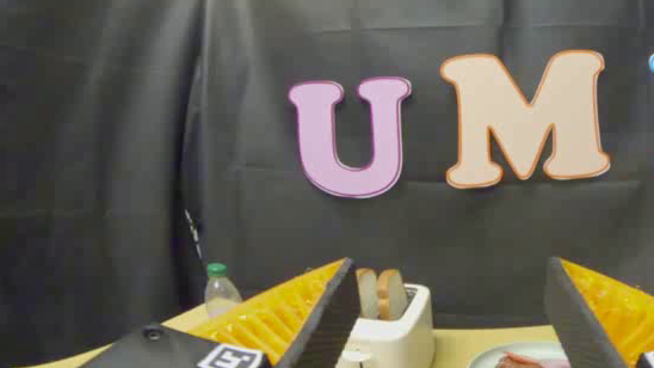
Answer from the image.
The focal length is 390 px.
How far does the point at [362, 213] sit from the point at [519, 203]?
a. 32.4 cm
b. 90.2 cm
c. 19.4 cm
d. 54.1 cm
a
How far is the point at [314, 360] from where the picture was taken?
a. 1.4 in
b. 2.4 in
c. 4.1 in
c
